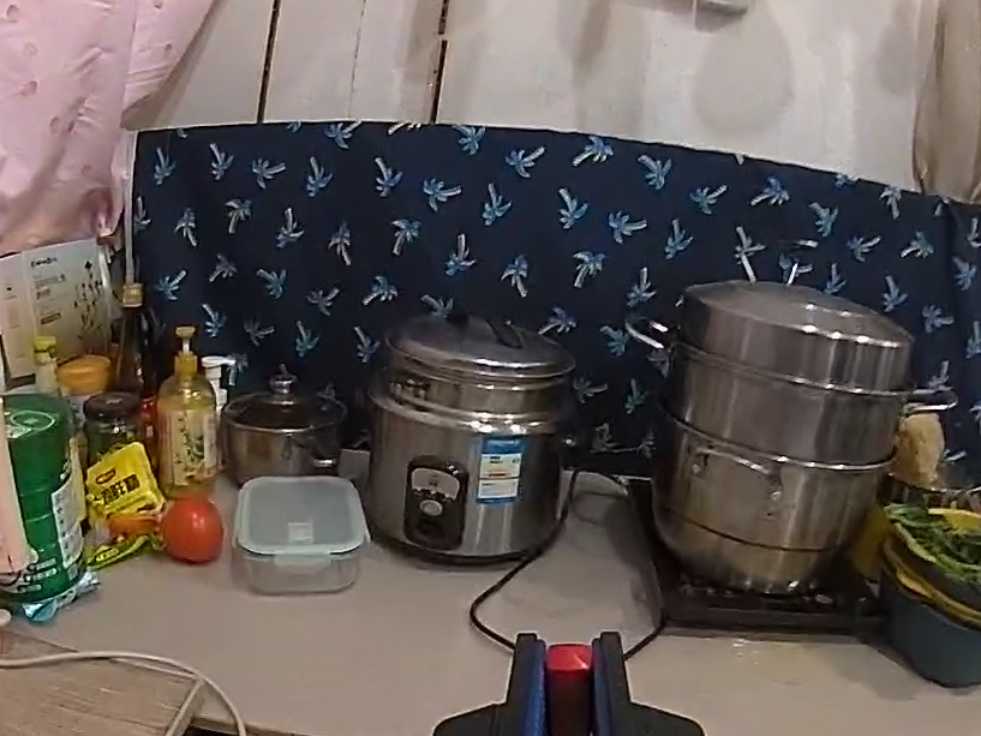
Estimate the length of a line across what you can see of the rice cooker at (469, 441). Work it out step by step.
Actual span ≈ 22.8 cm
Edge pixels: (369, 432), (562, 451)
Span in the image = √((562 - 369)² + (451 - 432)²) = 194 px
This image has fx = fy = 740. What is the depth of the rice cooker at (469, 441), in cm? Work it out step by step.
Depth = focal length × actual span / span in the image = 740 × 22.8 / 194 = 87.0 cm
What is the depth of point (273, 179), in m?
0.97
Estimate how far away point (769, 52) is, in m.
1.04
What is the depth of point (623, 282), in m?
1.05
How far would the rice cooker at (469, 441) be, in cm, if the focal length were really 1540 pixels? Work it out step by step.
Depth = focal length × actual span / span in the image = 1540 × 22.8 / 194 = 181.0 cm
